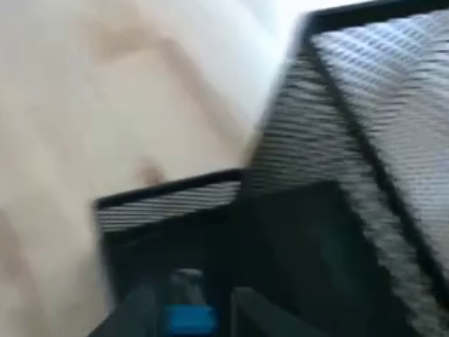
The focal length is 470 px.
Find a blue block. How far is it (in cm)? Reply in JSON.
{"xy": [191, 317], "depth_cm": 16.8}
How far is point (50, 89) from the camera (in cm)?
21.1
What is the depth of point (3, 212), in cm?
18.4
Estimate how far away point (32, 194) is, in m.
0.188
